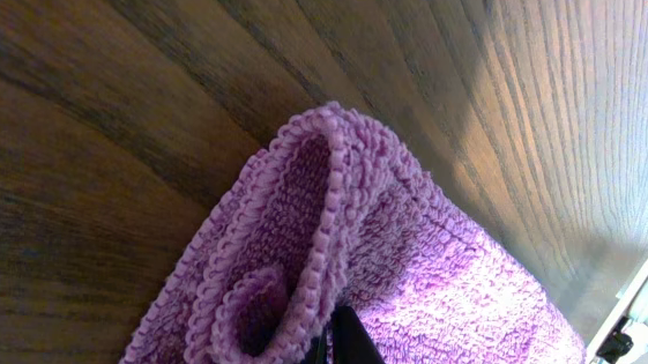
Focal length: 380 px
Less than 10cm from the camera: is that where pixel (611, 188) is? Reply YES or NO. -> NO
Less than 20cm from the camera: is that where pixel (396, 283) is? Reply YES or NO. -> YES
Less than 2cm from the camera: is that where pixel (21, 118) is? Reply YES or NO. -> NO
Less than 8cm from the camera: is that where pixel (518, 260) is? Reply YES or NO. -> NO
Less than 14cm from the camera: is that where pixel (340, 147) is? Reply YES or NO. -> YES
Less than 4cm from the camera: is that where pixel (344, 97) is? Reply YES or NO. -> NO
